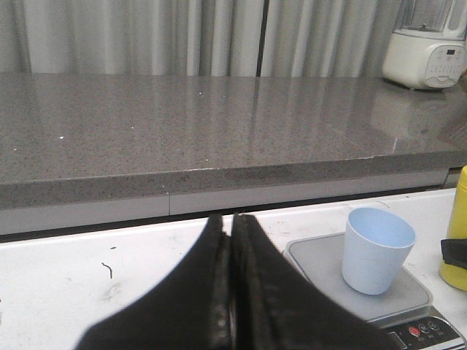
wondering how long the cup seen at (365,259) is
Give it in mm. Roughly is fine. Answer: around 100 mm
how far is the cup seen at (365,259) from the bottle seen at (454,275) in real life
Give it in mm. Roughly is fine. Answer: around 191 mm
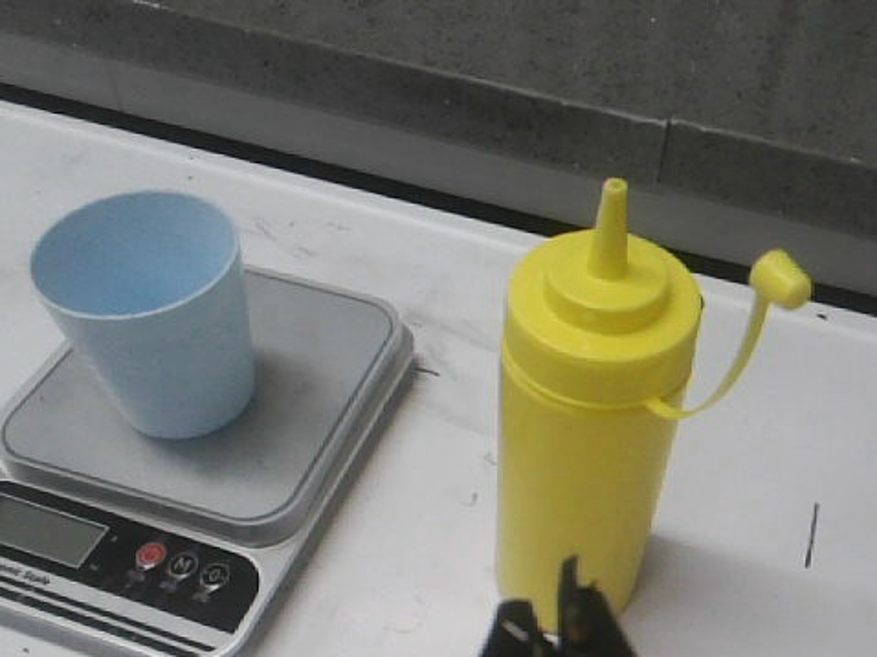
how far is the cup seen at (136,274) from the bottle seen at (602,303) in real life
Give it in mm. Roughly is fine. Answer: around 215 mm
